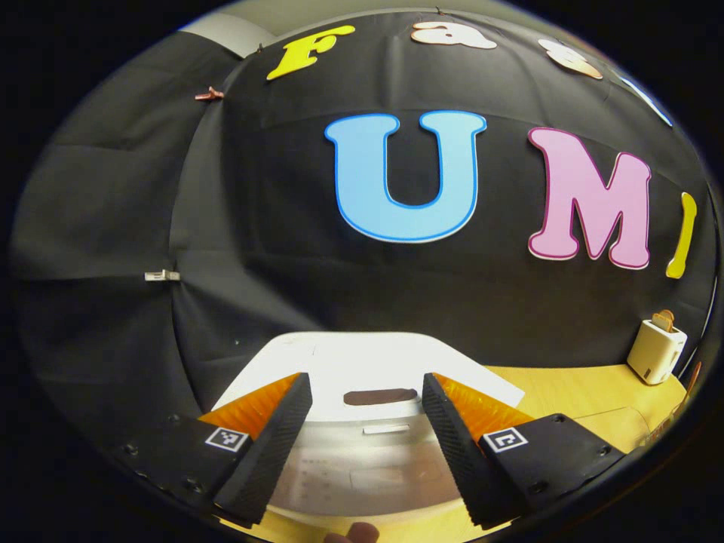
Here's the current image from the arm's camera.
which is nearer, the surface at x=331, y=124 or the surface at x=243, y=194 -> the surface at x=331, y=124
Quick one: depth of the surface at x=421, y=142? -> 39.2 centimetres
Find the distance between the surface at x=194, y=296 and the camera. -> 56.5 centimetres
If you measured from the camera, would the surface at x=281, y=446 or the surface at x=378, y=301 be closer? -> the surface at x=281, y=446
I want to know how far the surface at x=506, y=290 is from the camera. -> 42.1 centimetres
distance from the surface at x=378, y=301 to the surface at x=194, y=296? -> 51.8 centimetres
